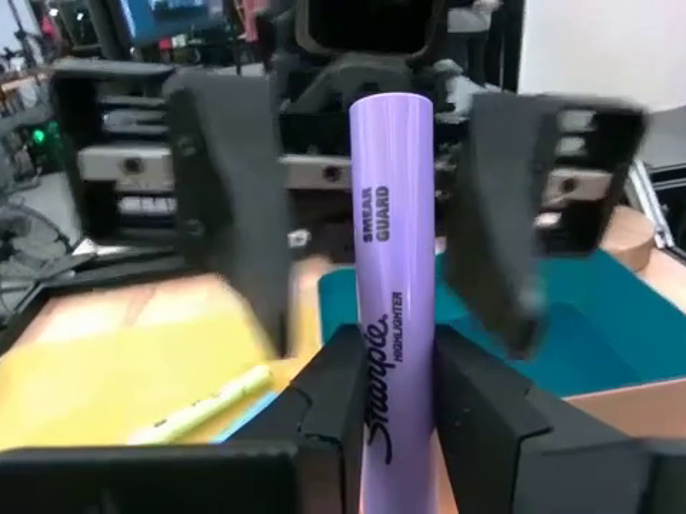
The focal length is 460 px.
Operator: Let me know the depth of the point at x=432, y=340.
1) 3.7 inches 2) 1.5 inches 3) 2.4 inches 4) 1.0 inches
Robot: 1
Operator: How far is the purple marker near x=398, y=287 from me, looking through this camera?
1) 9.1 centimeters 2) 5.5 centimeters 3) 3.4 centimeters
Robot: 1
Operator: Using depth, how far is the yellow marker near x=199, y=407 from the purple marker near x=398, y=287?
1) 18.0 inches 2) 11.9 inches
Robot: 2
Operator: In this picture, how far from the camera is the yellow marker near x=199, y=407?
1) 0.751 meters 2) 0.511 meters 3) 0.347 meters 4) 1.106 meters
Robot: 3
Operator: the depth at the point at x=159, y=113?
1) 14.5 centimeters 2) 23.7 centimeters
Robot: 1
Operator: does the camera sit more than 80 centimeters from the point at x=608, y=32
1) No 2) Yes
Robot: 1
